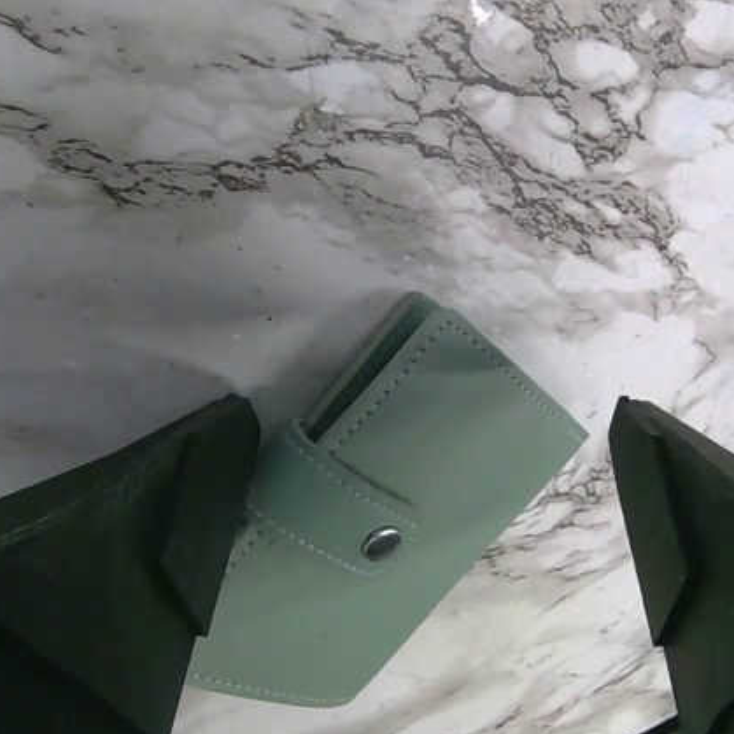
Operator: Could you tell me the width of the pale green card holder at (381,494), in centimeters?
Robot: 10.4 cm
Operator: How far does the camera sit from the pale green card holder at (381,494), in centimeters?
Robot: 15.6 cm
